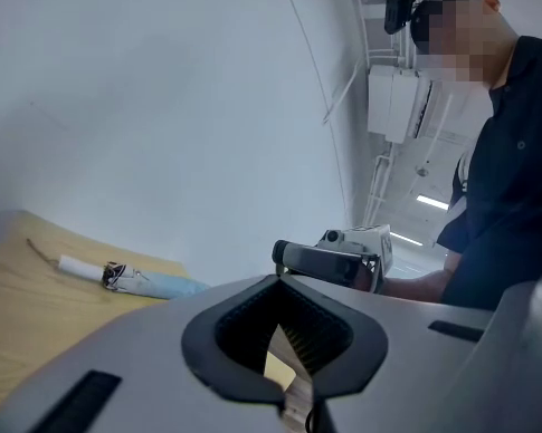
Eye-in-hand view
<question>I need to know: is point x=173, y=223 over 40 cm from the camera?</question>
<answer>Yes</answer>
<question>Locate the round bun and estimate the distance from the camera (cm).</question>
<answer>No round bun in view</answer>
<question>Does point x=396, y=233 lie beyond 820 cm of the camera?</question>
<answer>No</answer>
